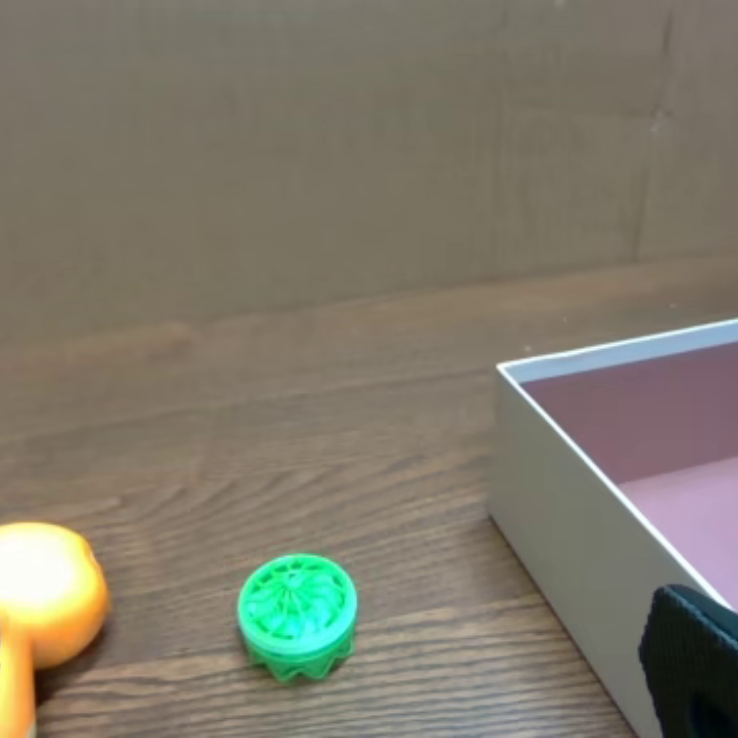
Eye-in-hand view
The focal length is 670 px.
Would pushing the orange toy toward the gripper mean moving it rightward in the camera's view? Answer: yes
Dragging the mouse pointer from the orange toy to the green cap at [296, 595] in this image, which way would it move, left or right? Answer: right
